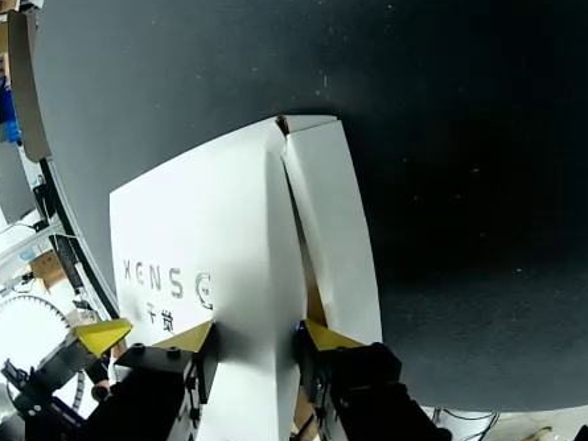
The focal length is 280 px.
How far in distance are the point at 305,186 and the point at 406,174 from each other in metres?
0.05

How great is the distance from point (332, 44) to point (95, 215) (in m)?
0.46

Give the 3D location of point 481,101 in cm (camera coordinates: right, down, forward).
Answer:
(7.0, -4.3, 7.8)

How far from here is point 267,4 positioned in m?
0.10

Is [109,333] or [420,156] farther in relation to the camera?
[109,333]

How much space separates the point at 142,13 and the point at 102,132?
163 mm

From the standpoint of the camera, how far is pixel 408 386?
150 mm

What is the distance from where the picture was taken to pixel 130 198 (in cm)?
15.9

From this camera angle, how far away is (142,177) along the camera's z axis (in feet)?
0.48

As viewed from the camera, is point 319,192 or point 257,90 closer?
point 319,192

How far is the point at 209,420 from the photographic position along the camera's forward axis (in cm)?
12.7

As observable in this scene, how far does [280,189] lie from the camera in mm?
93

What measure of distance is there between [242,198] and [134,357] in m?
0.07

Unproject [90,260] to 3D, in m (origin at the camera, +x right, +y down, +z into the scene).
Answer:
(-0.950, 0.189, 1.048)

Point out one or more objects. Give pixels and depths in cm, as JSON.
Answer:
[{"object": "white panel", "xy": [205, 240], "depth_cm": 11.0}]

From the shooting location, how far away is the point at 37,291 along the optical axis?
152.6 cm

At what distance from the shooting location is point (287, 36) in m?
0.11

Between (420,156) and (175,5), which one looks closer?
(420,156)
